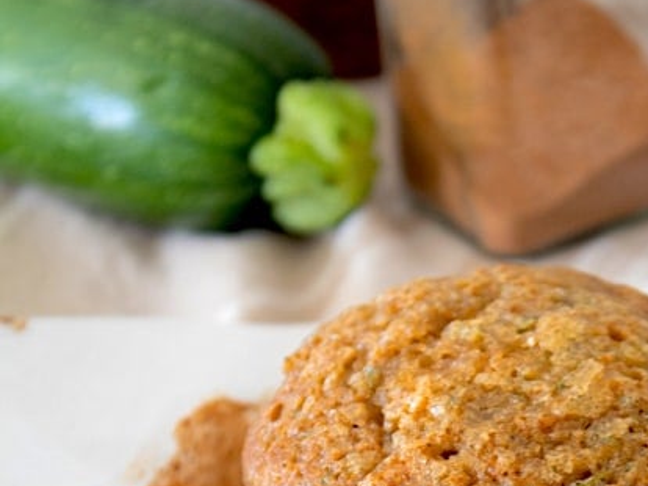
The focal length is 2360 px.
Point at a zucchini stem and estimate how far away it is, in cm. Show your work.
Location: (316, 155)
Edges: (299, 234), (332, 82)
Apparent size = sqrt((332 - 299)**2 + (234 - 82)**2) = 156 px
True size ~ 3.0 cm
Depth = focal length * true size / apparent size = 2360 * 3.0 / 156 = 45.4 cm
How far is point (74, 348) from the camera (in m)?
0.379
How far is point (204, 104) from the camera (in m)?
0.442
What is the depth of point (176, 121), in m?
0.442
